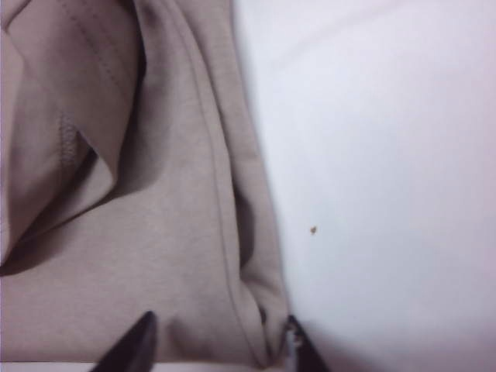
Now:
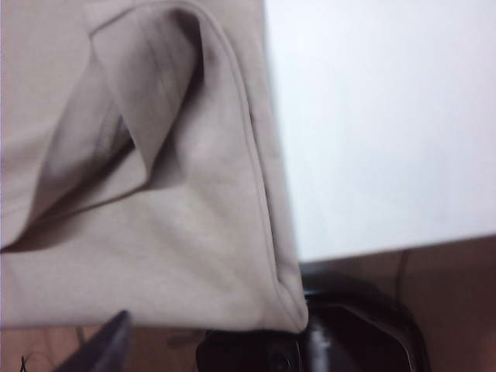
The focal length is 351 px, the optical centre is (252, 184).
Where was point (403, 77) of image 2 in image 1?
out of view
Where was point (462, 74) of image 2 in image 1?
out of view
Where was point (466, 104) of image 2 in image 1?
out of view
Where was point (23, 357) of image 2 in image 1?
out of view
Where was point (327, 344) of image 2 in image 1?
on the gripper
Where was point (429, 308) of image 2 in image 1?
out of view
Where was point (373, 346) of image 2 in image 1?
out of view
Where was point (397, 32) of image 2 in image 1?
out of view
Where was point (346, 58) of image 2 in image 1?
out of view
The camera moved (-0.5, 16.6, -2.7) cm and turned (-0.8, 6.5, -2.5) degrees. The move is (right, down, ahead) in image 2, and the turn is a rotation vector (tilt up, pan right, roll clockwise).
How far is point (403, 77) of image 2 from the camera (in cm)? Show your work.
In image 1: out of view, so can't triangulate
Estimated depth ≈ 11.9 cm
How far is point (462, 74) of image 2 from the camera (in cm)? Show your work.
In image 1: out of view, so can't triangulate
Estimated depth ≈ 11.2 cm
